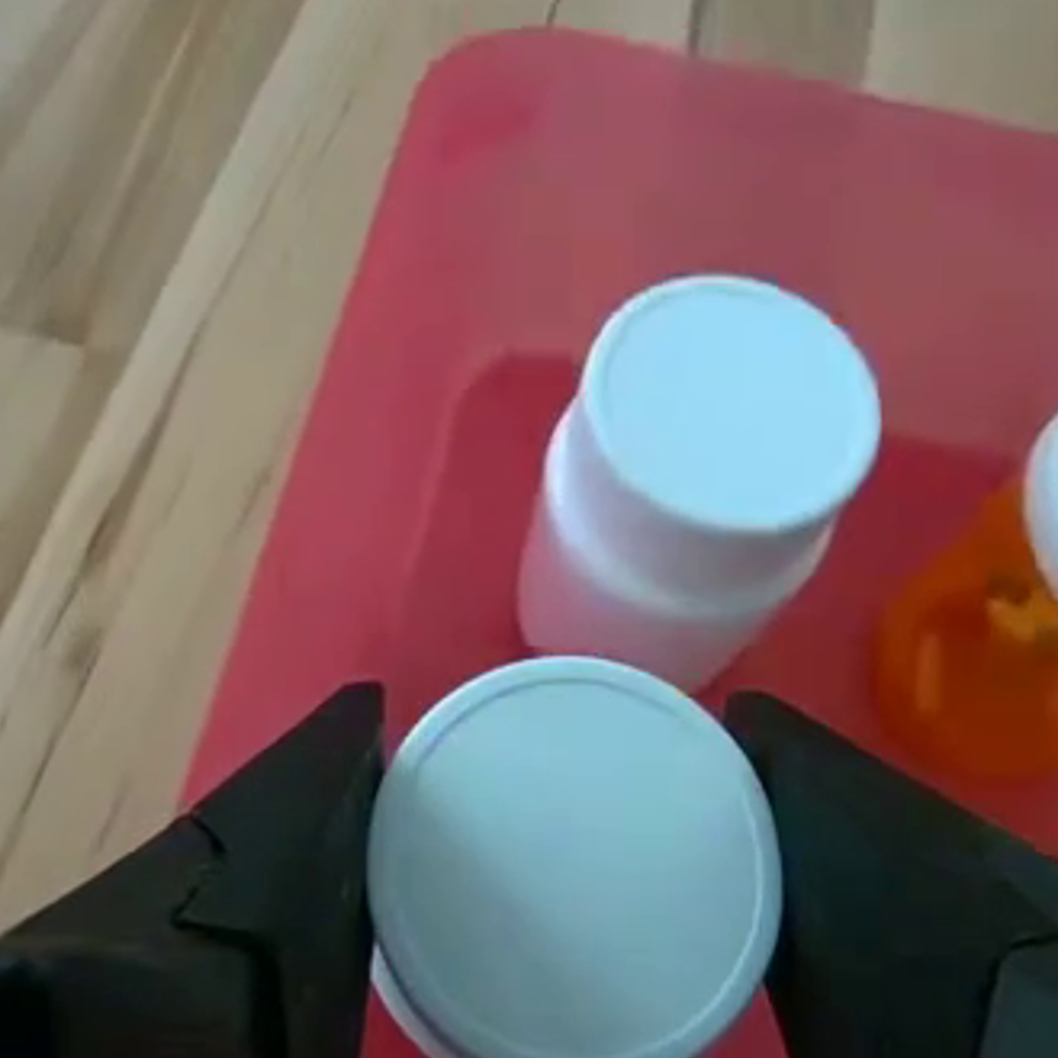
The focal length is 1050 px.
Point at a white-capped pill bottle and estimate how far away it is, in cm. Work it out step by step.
Pixel: (574, 873)
Edge pixels: (368, 879), (779, 879)
Size in the image = 779 - 368 = 411 px
Actual size ≈ 3.4 cm
Distance = focal length × actual size / size in the image = 1050 × 3.4 / 411 = 8.7 cm
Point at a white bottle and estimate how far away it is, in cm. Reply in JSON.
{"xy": [693, 461], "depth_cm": 12.2}
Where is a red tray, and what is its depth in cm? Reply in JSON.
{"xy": [403, 490], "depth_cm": 19.9}
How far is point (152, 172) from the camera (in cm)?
22.7
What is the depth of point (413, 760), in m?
0.090
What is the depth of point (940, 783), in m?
0.179
